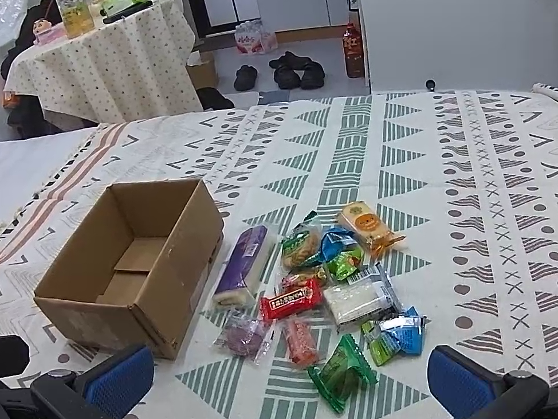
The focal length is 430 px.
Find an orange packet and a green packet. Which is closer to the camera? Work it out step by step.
Orange packet: pixel (366, 222), depth ~ 50.4 cm
Green packet: pixel (342, 371), depth ~ 35.6 cm
Comparison: 35.6 < 50.4
Closer to the camera: green packet
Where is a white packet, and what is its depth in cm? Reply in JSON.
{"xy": [361, 297], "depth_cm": 42.0}
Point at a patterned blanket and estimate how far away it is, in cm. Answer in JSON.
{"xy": [535, 234], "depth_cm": 46.0}
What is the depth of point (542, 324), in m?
0.368
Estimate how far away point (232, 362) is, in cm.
42.2
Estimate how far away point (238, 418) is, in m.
0.380
